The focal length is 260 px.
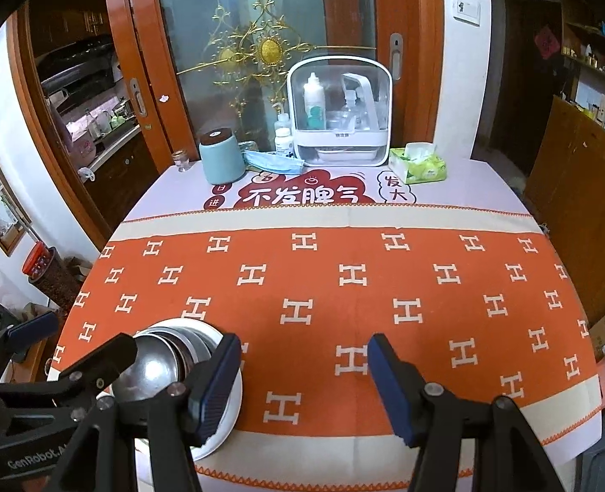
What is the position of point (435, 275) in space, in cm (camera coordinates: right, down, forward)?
(23.4, 4.9, 41.1)

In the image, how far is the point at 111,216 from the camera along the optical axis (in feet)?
4.20

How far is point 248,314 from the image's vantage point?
392mm

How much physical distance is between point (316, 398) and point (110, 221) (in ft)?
5.19

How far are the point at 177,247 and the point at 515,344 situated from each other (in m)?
0.68

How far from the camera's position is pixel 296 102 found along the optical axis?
1.897 feet

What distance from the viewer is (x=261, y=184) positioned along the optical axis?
658 millimetres

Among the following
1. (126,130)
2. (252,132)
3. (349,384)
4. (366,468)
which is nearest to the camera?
(366,468)

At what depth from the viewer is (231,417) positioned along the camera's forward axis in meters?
0.27

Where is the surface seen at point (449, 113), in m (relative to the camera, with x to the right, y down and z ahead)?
(0.449, -0.423, 0.635)

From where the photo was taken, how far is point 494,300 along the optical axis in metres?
0.36

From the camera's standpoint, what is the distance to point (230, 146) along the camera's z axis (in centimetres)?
61.9

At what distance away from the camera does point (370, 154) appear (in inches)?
25.55

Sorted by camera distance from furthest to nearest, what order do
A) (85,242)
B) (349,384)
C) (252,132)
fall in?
(85,242)
(252,132)
(349,384)

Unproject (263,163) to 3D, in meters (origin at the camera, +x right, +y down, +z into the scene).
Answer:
(-0.105, -0.227, 0.681)

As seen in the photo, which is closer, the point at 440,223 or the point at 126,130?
the point at 440,223

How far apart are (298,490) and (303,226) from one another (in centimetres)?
45.7

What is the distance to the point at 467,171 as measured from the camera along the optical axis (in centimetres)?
66.0

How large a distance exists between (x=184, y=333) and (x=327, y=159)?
55.4 centimetres

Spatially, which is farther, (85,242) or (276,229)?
(85,242)

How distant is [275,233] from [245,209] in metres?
0.12

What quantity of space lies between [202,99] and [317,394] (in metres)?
0.87

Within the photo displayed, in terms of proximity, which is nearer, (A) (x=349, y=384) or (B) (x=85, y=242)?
(A) (x=349, y=384)
